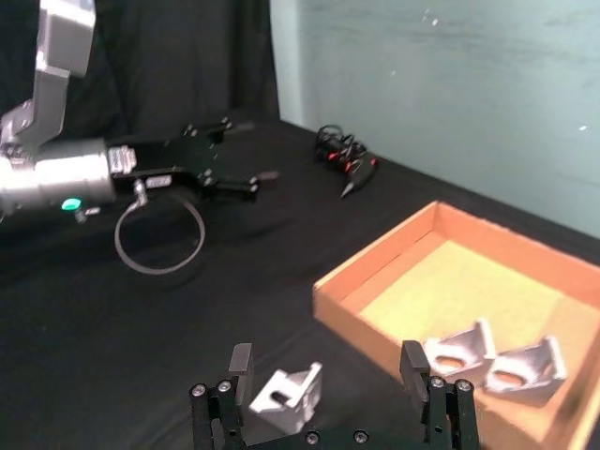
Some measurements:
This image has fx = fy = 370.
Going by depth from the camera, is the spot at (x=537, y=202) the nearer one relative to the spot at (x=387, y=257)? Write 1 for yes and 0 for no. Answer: 0
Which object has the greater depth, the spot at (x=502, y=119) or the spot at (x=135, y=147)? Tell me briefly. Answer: The spot at (x=502, y=119) is the more distant one.
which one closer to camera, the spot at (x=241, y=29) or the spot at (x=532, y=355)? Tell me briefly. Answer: The spot at (x=532, y=355) is nearer.
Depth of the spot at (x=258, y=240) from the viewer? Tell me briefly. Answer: 17.2 inches.
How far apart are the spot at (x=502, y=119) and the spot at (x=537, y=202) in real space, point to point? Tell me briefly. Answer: Roughly 7.1 inches.
